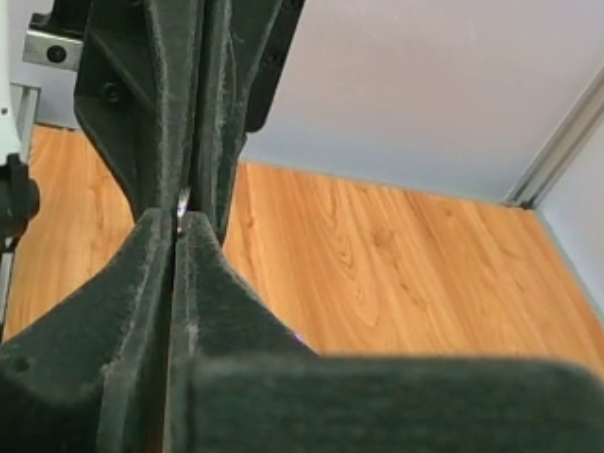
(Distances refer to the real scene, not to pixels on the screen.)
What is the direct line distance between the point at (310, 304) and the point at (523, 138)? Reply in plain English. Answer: Taking depth into account, the point at (310, 304) and the point at (523, 138) are 46.2 cm apart.
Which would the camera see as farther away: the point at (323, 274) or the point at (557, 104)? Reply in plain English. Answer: Given the point at (323, 274) and the point at (557, 104), the farther one from the lens is the point at (557, 104).
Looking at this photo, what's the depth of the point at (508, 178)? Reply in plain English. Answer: Seen from the camera, the point at (508, 178) lies at a depth of 112.8 cm.
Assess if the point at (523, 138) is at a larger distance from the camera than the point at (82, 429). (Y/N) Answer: Y
